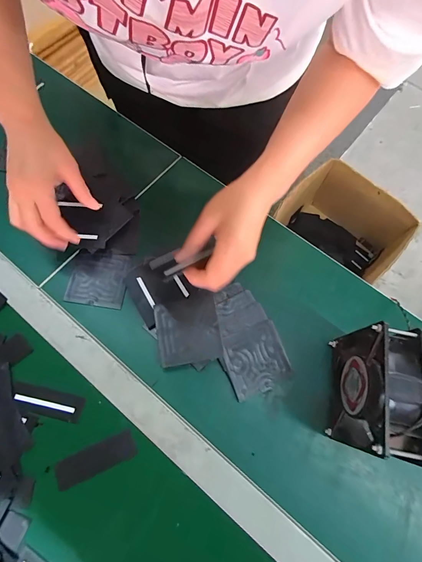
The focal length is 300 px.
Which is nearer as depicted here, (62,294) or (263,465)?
(263,465)

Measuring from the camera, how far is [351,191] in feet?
3.593

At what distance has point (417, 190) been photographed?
4.315 feet

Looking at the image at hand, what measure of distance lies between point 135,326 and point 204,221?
0.178 meters

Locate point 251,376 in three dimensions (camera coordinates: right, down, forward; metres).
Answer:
(0.050, 0.120, 0.372)

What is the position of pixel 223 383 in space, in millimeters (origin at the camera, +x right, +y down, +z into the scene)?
(16, 129, 371)

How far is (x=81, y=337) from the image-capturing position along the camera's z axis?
38.7cm

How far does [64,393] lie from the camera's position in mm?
374

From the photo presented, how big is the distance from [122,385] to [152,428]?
63 millimetres

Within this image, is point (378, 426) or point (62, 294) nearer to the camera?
point (378, 426)

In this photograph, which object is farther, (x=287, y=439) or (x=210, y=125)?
(x=210, y=125)

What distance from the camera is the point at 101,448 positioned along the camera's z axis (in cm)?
35.3

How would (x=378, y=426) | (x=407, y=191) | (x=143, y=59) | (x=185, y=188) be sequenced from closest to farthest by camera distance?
(x=378, y=426)
(x=143, y=59)
(x=185, y=188)
(x=407, y=191)

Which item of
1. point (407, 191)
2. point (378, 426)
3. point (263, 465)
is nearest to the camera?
point (378, 426)

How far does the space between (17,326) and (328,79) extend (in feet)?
1.558

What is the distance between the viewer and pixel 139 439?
35.6cm

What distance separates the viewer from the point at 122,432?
35.8 centimetres

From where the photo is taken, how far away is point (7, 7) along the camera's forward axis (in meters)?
0.302

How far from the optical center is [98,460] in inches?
13.72

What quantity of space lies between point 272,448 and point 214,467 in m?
0.072

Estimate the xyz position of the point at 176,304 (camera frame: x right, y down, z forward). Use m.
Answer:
(-0.046, 0.031, 0.391)

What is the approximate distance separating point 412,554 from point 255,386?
237mm

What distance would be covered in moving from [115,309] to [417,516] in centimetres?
43.3
